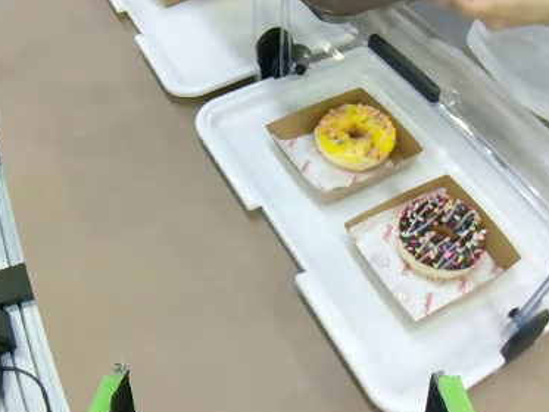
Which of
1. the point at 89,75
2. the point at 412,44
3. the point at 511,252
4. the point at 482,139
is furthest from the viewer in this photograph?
the point at 89,75

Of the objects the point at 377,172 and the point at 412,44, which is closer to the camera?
the point at 412,44

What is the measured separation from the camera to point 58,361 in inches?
19.70

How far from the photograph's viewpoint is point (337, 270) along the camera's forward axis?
1.773 feet

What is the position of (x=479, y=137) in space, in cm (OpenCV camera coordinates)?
(16.1, -5.5, 39.8)

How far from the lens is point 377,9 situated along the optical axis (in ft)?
1.543

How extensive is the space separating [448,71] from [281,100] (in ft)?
0.941

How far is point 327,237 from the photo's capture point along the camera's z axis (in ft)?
1.860

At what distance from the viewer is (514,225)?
563mm

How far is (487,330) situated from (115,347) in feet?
1.216

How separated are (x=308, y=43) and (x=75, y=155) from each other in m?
0.367

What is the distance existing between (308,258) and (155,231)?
176 mm

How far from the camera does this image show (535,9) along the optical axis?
19.37 inches

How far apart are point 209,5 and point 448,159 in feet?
1.599

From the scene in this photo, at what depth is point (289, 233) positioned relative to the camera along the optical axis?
0.565 metres

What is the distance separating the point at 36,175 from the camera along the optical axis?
0.653m

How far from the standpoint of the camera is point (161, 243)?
582 millimetres

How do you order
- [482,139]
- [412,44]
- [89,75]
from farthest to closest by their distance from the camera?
[89,75] → [412,44] → [482,139]

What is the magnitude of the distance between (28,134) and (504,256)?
0.633 meters

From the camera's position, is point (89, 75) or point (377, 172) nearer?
point (377, 172)

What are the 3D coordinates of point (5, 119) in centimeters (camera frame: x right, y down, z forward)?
(-40.1, -13.4, 72.6)

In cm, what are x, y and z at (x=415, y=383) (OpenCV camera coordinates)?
(13.1, 16.2, 46.3)

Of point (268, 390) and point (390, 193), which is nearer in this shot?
point (268, 390)
